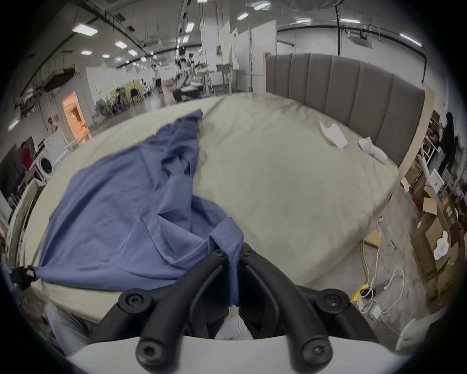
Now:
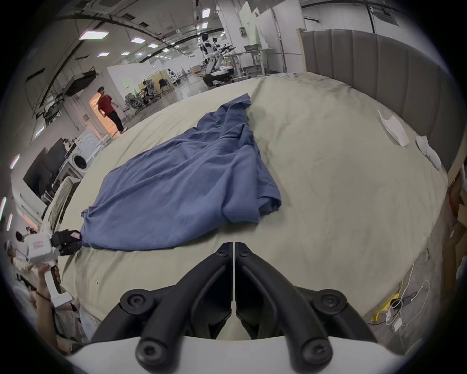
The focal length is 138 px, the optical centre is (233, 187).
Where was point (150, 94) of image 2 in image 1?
[121, 102]
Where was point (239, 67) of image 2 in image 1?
[208, 84]
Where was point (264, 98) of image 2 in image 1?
[217, 114]
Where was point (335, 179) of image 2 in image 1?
[259, 172]
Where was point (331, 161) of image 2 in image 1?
[259, 159]
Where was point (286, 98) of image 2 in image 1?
[236, 114]
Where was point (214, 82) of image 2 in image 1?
[182, 97]
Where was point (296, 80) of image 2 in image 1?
[253, 99]
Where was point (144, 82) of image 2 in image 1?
[118, 90]
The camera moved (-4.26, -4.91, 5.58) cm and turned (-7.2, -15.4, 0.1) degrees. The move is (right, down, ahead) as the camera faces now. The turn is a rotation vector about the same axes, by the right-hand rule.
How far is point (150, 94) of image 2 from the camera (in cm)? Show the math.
In image 1: (121, 102)
Lens distortion: too large to triangulate
Depth by eye ≈ 458.6 cm
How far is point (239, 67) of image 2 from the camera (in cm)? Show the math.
In image 1: (208, 84)
Lens distortion: too large to triangulate
Depth by eye ≈ 285.0 cm
